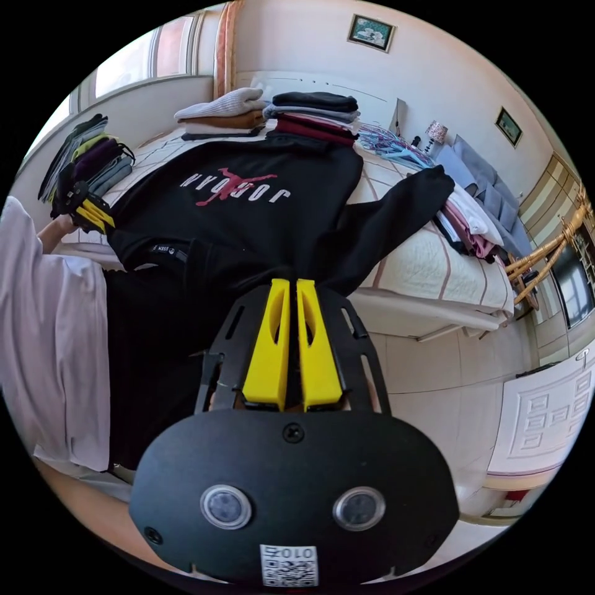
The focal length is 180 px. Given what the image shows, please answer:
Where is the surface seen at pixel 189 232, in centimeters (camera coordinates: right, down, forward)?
(-17.3, -11.5, 23.6)

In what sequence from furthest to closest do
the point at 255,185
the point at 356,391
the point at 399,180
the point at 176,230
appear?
the point at 399,180, the point at 255,185, the point at 176,230, the point at 356,391

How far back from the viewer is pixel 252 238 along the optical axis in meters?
0.24

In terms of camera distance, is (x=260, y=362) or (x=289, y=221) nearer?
(x=260, y=362)

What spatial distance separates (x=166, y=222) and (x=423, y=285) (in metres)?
0.51

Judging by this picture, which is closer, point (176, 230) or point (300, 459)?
point (300, 459)

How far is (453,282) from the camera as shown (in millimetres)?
293

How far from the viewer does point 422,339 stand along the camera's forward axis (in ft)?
2.45

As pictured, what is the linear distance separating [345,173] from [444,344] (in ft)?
3.41

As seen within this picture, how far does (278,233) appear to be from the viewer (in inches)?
9.84

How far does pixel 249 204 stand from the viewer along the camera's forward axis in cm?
26.3

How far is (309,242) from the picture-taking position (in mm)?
248

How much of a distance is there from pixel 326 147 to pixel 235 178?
319mm

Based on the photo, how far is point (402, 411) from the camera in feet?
2.06

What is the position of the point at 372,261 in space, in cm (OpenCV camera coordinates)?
(12.2, -6.9, 26.3)

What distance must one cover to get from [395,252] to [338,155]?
0.34 m

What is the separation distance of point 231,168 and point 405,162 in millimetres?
812

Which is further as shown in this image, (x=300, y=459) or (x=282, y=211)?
(x=282, y=211)

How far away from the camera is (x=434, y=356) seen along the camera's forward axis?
0.76m

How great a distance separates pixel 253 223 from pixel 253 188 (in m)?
0.10

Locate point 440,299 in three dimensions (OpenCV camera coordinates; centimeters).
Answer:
(32.3, -0.9, 31.6)

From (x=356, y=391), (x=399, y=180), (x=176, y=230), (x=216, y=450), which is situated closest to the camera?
(x=216, y=450)

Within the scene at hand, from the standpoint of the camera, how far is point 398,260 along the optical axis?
0.28 meters
